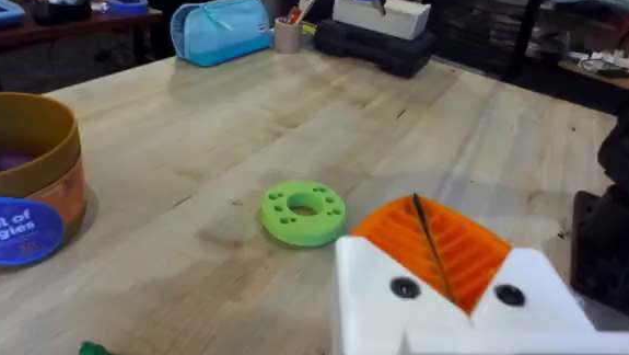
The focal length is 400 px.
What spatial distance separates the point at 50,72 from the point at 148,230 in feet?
7.809

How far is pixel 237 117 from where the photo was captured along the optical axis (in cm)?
59.9

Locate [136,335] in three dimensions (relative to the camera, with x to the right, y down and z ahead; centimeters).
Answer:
(-13.5, 11.9, 29.9)

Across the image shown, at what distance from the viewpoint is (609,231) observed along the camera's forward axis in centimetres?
42.2

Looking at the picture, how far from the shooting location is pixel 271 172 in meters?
0.496

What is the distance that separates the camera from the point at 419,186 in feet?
1.675

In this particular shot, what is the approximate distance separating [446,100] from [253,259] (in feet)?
1.788

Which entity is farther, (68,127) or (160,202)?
(160,202)

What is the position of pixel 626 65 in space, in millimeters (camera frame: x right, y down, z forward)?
(1177, -423, 1502)

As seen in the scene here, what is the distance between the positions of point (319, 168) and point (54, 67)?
2.433m

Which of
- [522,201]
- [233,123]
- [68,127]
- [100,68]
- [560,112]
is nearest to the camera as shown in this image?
[68,127]

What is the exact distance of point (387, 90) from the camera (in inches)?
30.19

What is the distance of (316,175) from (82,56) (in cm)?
257.2

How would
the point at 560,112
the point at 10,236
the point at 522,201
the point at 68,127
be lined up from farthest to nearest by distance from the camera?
the point at 560,112 > the point at 522,201 > the point at 68,127 > the point at 10,236

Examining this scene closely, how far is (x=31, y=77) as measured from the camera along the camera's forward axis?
2184mm

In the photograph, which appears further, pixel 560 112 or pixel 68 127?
pixel 560 112

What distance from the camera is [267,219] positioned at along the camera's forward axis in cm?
40.0

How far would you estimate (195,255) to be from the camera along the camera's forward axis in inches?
14.60

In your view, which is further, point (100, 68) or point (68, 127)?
point (100, 68)

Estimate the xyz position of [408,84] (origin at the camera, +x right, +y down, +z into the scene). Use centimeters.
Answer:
(18.9, -18.5, 80.3)

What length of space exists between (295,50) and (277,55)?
1.88 inches

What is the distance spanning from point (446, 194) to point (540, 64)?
1.327 meters

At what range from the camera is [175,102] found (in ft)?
2.008
